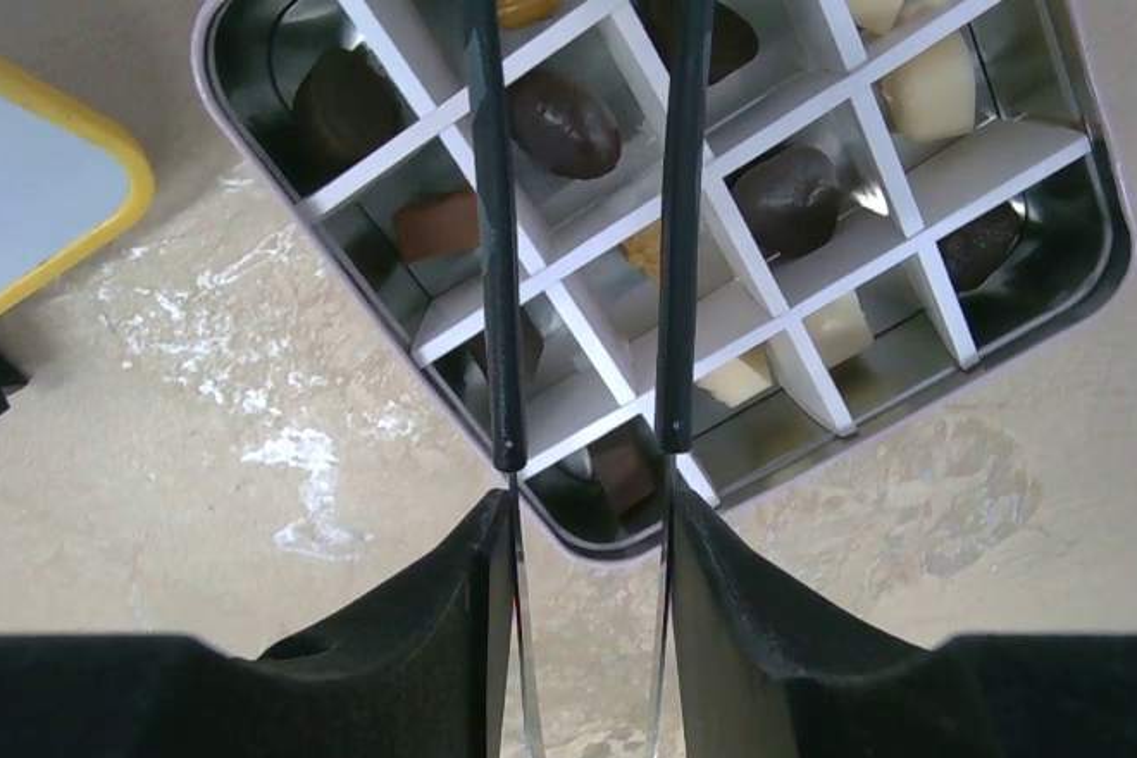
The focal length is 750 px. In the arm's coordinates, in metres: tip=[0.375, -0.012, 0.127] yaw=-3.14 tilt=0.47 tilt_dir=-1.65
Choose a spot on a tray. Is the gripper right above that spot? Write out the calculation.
Tray: pixel (803, 99)
Spot straight below the gripper: (583, 331)
Gap right in the image ≈ 0.054 m
Gap up in the image ≈ 0.073 m
Image right, in the arm's axes = (cos(yaw), sin(yaw)) = (cos(-3.14), sin(-3.14)) = (-1.000, -0.002)
Image up, in the arm's axes = (-sin(yaw), cos(yaw)) = (0.002, -1.000)
Move = gap right · image right + gap up · image up = 0.054 · (-1.000, -0.002) + 0.073 · (0.002, -1.000) = (-0.054, -0.073) m
Target = tip + move = (0.375, -0.012) + (-0.054, -0.073) = (0.321, -0.085) m
Distance to move = √((-0.054)² + (-0.073)²) = 0.091 m
Lined up (within 0.02 m)? 0.091 ≥ 0.02, so no
